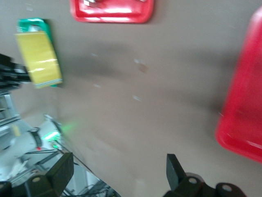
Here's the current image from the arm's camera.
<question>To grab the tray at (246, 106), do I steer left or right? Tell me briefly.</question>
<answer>Looks like right.</answer>
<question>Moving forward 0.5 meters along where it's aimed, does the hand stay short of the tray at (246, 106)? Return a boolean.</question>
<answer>false</answer>
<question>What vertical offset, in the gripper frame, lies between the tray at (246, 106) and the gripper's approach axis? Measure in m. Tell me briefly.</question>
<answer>Move 0.017 meters up.</answer>
